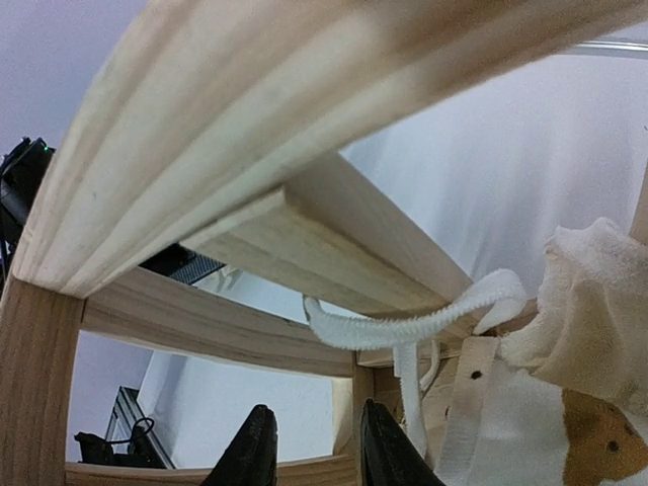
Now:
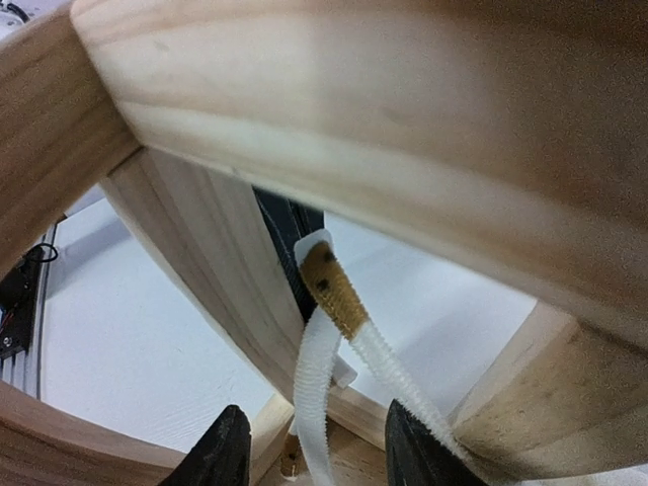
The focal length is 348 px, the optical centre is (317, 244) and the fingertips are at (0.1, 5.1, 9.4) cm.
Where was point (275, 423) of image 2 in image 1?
[346, 402]
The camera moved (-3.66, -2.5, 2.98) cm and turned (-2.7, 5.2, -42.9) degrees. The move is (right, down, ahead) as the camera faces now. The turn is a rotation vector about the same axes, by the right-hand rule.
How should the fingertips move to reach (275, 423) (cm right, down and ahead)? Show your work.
In image 1: (346, 402)
Lens distortion: too large to triangulate
Depth by eye ~ 15.6 cm
Right of the camera ~ -2.1 cm
Down from the camera ~ 8.9 cm
Offset = (right, down, depth) - fingertips = (-2.1, 8.9, 15.6) - (0.1, 5.1, 9.4) = (-2.2, 3.8, 6.2) cm
Between the fingers? no
